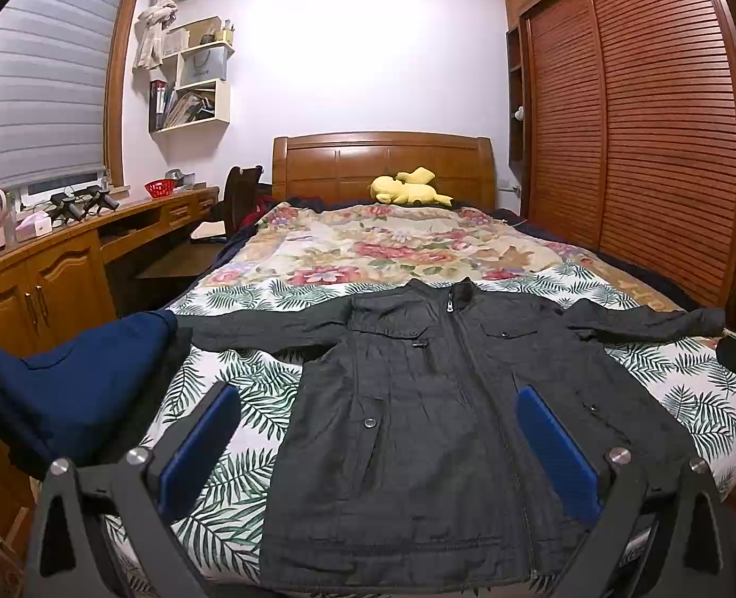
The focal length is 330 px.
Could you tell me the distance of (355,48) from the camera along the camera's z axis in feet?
5.856

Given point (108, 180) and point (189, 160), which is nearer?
point (108, 180)

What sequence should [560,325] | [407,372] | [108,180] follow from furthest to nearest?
[108,180] → [560,325] → [407,372]

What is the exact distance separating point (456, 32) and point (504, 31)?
0.400m

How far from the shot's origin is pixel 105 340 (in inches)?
15.38

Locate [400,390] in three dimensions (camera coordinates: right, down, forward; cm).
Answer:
(4.4, 12.6, 44.1)

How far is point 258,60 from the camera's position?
177.0 centimetres

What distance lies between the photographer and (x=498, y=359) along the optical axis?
0.515 m

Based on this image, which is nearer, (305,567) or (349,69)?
(305,567)

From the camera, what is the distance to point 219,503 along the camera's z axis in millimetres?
262

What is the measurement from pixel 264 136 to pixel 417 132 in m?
1.053

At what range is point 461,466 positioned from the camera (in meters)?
0.300

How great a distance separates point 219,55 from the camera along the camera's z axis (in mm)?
1570

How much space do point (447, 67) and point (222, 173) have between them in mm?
1770

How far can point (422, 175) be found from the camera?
6.385 ft

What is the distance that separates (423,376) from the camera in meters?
0.479

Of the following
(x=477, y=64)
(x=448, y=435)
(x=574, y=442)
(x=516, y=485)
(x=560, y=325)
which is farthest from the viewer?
(x=477, y=64)

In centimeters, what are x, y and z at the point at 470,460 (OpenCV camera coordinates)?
(10.7, 17.2, 30.7)

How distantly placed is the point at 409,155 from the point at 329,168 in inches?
20.62

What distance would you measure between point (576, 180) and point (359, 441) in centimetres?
154.4

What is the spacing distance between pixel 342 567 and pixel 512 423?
0.259 m

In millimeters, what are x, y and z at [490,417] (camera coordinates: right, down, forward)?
(151, 148, 372)

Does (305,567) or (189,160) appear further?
(189,160)
